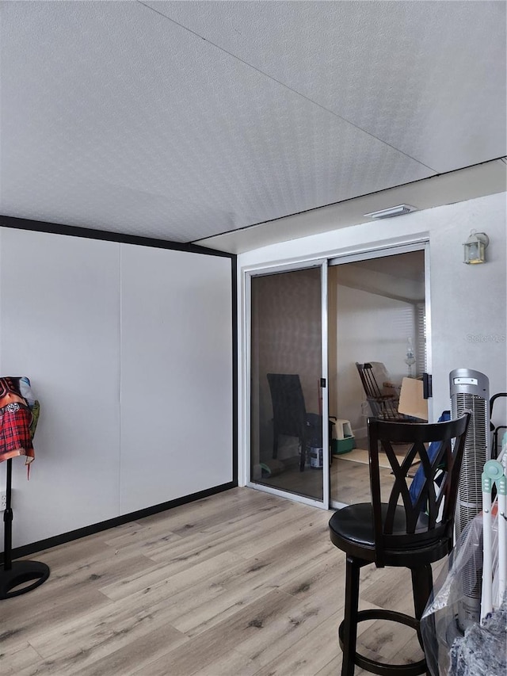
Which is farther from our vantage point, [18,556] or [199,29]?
[18,556]

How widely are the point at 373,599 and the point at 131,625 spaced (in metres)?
1.33

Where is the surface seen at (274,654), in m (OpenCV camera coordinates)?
(0.10, 1.48, 2.19)

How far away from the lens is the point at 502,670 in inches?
44.8

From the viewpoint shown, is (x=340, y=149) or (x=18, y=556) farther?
(x=18, y=556)

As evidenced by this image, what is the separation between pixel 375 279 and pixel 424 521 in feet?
7.12

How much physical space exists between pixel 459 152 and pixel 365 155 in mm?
442

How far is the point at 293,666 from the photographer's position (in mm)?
2100

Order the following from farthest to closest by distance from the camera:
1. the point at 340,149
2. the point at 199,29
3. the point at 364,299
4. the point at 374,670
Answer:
the point at 364,299 → the point at 340,149 → the point at 374,670 → the point at 199,29

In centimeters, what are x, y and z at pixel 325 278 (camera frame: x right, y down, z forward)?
(63, -51, 405)

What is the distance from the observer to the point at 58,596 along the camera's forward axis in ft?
9.05

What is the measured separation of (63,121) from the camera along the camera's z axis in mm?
1900

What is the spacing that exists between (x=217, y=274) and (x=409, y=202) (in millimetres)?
2022

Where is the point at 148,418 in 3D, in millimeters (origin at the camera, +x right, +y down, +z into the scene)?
(-891, 679, 3967)

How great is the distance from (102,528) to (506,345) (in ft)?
10.5

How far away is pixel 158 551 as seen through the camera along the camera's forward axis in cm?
330

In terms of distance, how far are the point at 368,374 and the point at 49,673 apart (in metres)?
2.75

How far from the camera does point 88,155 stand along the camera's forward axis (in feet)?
7.36

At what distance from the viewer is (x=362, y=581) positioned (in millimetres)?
2857

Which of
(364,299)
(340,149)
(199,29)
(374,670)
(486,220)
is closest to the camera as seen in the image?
(199,29)

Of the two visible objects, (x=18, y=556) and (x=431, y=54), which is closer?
(x=431, y=54)

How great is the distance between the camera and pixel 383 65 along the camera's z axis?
1536 millimetres

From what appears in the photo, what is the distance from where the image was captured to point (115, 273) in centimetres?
378
